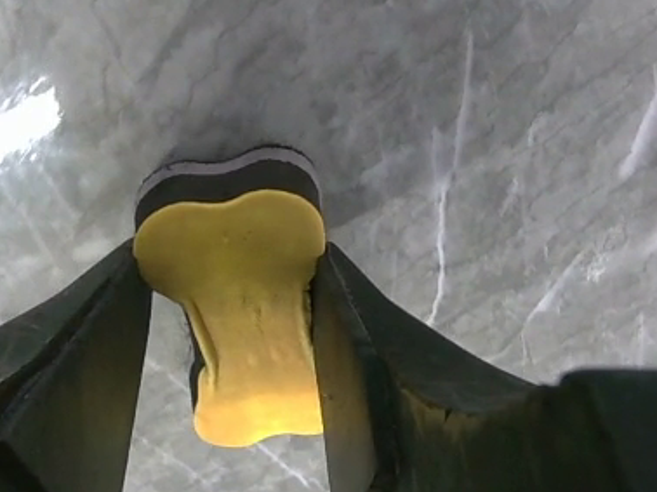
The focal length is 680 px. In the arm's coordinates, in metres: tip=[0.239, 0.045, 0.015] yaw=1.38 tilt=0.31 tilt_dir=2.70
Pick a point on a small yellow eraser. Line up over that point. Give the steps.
Small yellow eraser: pixel (237, 282)
Where the gripper would land: (229, 258)
Gap right in the image ≈ 0.001 m
Gap up in the image ≈ 0.004 m
Image right, in the arm's axes = (cos(yaw), sin(yaw)) = (cos(1.38), sin(1.38)) = (0.190, 0.982)
Image up, in the arm's axes = (-sin(yaw), cos(yaw)) = (-0.982, 0.190)
Move = gap right * image right + gap up * image up = 0.001 * (0.190, 0.982) + 0.004 * (-0.982, 0.190) = (-0.004, 0.002) m
Target = tip + move = (0.239, 0.045) + (-0.004, 0.002) = (0.235, 0.047) m
Length of the move = sqrt((-0.004)^2 + 0.002^2) = 0.004 m
Lined up before moving (within 0.02 m)? 0.004 < 0.02, so yes
